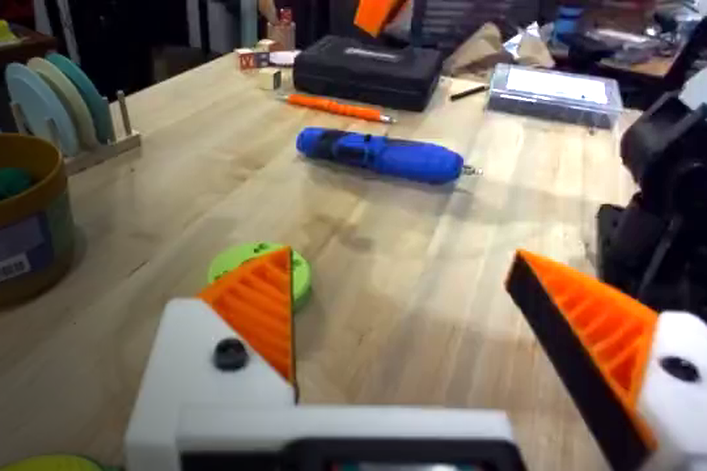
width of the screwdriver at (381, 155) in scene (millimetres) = 45
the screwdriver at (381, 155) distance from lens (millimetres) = 580
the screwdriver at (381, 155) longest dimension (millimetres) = 208
